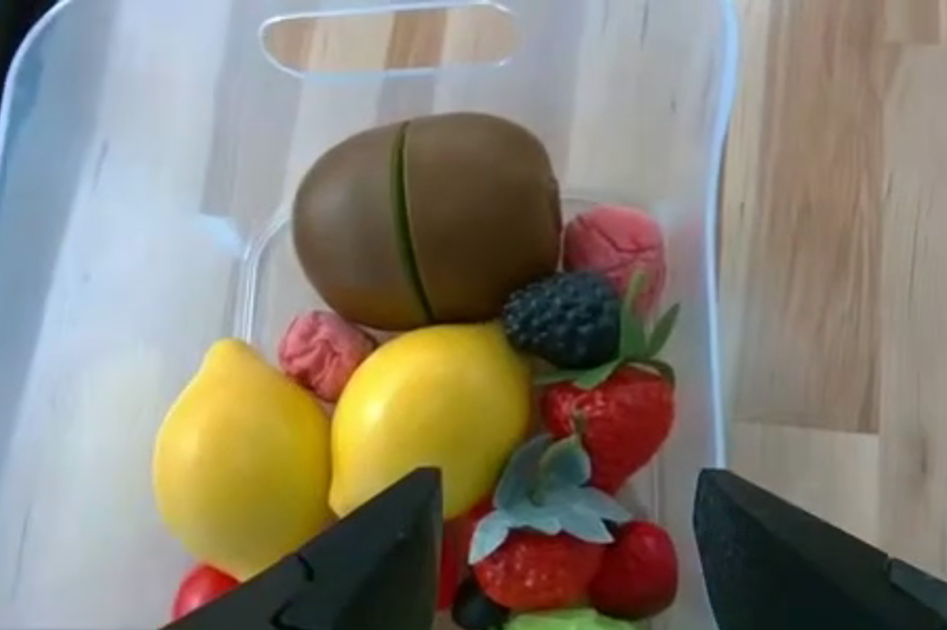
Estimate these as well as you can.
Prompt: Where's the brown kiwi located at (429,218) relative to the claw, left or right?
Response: left

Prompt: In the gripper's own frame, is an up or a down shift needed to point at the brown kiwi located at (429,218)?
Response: up

